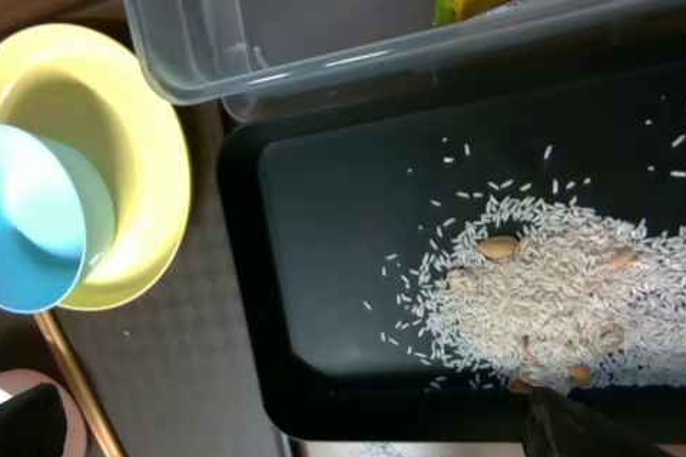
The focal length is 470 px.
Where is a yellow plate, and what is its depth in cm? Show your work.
Position in the image: (58, 85)
Edges: (11, 36), (160, 275)
Size in pixels = sqrt((160 - 11)^2 + (275 - 36)^2) = 282 px
Actual size ≈ 18.1 cm
Depth = focal length * actual size / size in pixels = 470 * 18.1 / 282 = 30.2 cm
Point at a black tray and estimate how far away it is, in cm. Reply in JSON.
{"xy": [325, 199], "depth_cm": 28.0}
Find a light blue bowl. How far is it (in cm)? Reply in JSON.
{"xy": [23, 195], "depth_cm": 33.8}
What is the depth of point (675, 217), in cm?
23.1
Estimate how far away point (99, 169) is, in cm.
31.6
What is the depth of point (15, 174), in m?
0.335
